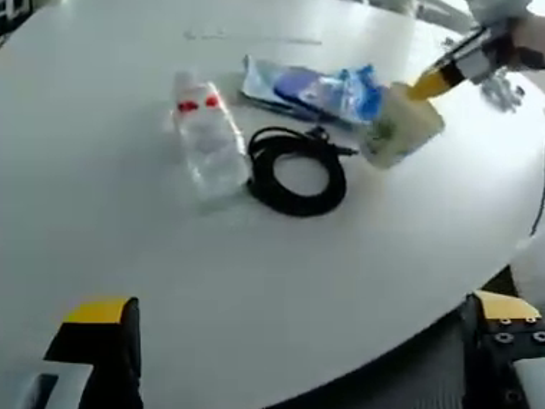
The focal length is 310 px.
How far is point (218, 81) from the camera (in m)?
0.419
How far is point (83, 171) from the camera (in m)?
0.248
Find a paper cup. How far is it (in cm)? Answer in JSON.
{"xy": [405, 124], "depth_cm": 27.9}
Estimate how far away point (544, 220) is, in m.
0.380
